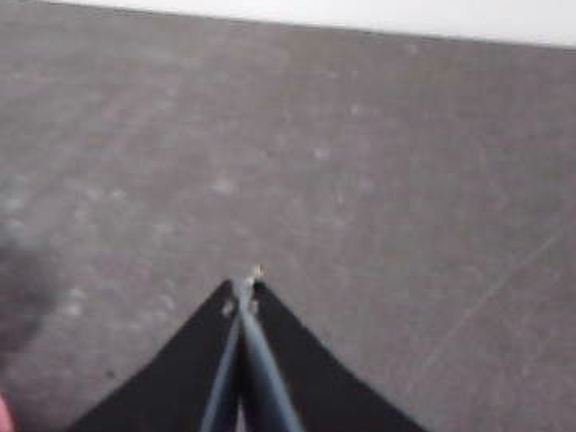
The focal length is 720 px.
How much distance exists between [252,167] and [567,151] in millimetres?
243

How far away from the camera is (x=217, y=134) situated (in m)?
0.580

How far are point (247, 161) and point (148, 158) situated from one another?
76mm

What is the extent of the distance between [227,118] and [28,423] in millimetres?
320

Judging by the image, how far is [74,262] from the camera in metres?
0.443

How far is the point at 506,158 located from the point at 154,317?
0.302 metres

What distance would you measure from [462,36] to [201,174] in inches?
15.12

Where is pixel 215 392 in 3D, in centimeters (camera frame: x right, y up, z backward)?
(-0.9, -2.3, -9.5)

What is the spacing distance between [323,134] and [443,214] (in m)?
0.132

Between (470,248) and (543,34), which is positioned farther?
(543,34)

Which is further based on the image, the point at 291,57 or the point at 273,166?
the point at 291,57

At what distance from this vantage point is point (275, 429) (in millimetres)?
97

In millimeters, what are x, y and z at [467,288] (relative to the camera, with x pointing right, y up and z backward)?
(105, -42, -438)

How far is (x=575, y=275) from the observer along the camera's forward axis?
450mm

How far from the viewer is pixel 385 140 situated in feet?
1.896

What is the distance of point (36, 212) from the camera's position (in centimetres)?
48.2

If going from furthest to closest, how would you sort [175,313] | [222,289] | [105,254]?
1. [105,254]
2. [175,313]
3. [222,289]

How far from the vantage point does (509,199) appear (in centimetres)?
51.4

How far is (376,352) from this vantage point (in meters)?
0.394

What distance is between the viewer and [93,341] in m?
0.392

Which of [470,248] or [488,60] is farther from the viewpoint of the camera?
[488,60]

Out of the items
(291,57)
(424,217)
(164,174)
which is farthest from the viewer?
(291,57)

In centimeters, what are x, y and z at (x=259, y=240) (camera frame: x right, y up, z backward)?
(-1.9, -1.6, -46.9)
